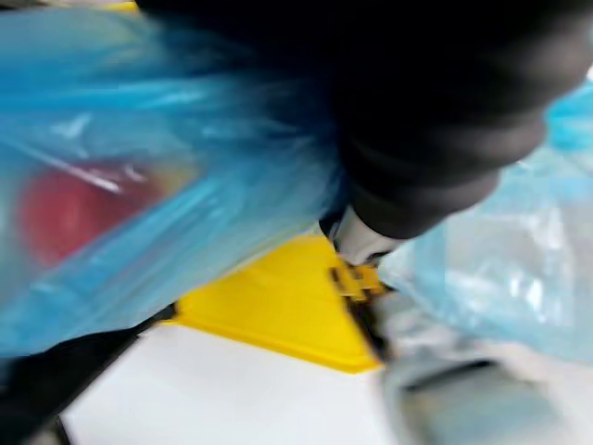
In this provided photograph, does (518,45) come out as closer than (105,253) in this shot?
Yes

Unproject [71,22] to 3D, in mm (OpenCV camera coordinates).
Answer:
(-53, -47, 63)

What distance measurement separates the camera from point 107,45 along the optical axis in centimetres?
6.4

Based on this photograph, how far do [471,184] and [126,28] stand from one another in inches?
3.40

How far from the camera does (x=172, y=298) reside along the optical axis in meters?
0.10

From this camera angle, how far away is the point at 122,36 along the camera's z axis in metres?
0.07

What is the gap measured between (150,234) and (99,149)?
0.072 feet

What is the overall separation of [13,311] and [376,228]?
0.10 meters

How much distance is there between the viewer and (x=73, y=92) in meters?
0.06

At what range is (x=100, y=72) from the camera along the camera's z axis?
0.06m

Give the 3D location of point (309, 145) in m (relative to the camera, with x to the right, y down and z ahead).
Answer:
(0.001, -0.024, 0.079)

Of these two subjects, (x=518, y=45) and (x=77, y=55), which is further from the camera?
(x=77, y=55)

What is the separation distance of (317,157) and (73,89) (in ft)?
0.19

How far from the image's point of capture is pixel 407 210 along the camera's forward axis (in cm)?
6.9

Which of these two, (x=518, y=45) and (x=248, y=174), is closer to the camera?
(x=518, y=45)

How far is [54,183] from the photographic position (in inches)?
2.42

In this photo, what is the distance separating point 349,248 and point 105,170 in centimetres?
7.2

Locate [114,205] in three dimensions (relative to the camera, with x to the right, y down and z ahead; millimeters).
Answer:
(-45, -6, 67)

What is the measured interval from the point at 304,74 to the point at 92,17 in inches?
2.01

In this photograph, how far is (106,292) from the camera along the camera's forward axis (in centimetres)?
7.9

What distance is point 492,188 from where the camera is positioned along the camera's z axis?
0.217 ft
